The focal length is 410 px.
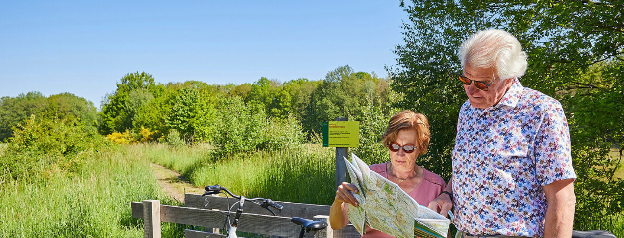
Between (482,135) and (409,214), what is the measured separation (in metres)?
0.50

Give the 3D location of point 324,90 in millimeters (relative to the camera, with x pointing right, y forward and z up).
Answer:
(1368, 44719, 3084)

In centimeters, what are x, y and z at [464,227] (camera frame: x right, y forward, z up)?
(69, 185, -49)

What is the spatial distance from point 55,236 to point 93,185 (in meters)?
1.70

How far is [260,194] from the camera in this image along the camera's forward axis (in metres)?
7.75

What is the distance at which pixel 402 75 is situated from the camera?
6629 millimetres

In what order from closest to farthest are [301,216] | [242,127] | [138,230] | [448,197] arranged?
[448,197], [301,216], [138,230], [242,127]

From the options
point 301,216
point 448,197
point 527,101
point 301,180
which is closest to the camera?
point 527,101

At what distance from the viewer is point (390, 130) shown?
2309 millimetres

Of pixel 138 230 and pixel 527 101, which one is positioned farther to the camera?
pixel 138 230

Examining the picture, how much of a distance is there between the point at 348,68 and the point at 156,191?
41.4 meters

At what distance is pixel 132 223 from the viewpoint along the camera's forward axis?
5738mm

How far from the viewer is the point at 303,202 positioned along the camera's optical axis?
677cm

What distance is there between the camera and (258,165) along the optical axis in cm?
943

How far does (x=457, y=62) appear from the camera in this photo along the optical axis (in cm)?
601

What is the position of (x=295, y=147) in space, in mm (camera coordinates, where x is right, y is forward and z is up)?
(-454, 11414, -798)

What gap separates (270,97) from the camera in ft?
173

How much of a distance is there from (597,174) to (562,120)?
4.05 metres

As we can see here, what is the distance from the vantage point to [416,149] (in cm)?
229

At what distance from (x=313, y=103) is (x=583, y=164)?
40.4 m

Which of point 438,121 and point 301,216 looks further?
point 438,121

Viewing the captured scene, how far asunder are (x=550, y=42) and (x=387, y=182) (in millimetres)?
4761

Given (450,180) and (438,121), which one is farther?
(438,121)
